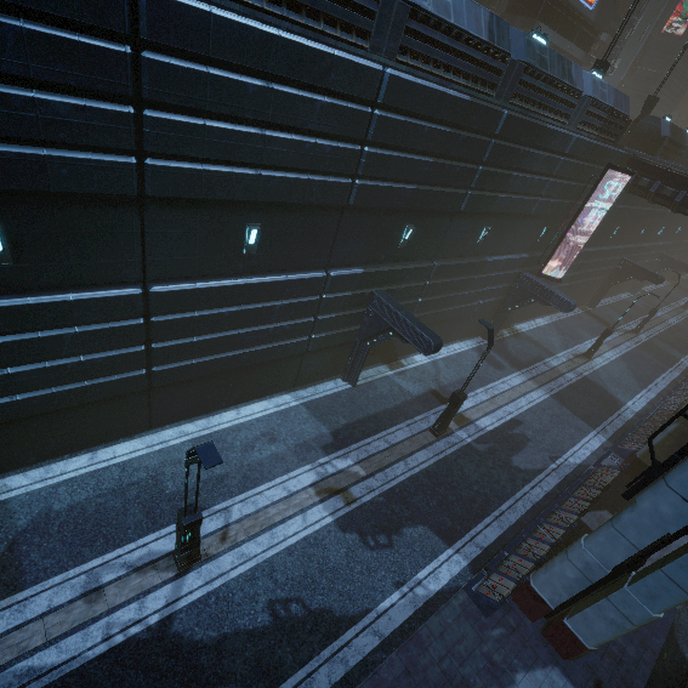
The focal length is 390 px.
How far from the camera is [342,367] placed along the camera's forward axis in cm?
1859

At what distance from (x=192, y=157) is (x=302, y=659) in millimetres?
12494

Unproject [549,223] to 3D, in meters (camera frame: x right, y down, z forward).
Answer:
(11.51, -6.68, 22.29)

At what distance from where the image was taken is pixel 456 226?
17.1 metres

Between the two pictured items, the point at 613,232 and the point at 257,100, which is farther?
the point at 613,232

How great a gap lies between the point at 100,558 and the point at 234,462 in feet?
15.1

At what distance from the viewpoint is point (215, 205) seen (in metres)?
10.1

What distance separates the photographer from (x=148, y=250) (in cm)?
978

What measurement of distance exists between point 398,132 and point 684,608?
796 inches

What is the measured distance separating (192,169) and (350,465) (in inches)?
436

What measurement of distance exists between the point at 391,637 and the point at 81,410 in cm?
1107

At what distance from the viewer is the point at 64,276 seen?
29.4 ft

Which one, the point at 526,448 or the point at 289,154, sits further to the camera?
the point at 526,448

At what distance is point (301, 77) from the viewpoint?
9.31 meters

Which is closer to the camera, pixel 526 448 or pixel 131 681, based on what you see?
pixel 131 681

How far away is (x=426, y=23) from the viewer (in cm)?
1100

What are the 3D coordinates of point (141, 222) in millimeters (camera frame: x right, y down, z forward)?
(-4906, -2907, 9486)

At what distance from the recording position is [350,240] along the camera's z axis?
13.8m

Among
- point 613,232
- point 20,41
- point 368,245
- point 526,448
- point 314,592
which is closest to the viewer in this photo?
point 20,41

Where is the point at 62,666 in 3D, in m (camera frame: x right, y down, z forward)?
(-6.25, 7.18, 8.22)

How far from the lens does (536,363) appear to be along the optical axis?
25.4m

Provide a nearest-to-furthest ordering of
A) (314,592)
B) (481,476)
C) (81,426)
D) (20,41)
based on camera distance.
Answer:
(20,41) → (314,592) → (81,426) → (481,476)

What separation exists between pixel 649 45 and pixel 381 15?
49.9m
